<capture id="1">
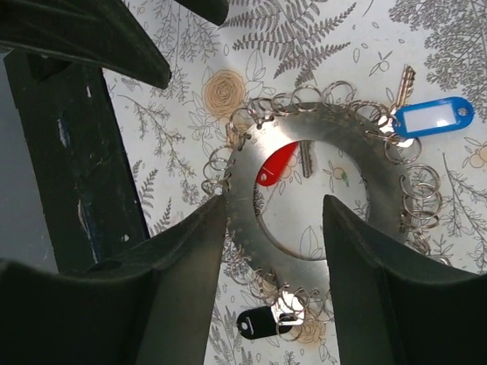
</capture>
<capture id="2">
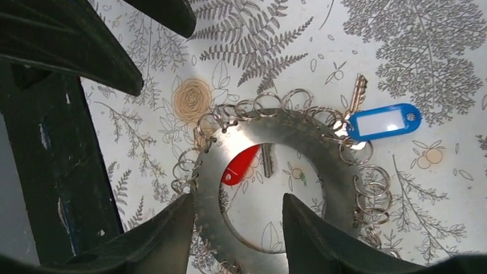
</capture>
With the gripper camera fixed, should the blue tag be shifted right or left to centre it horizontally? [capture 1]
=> left
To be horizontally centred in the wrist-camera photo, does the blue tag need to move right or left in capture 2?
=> left
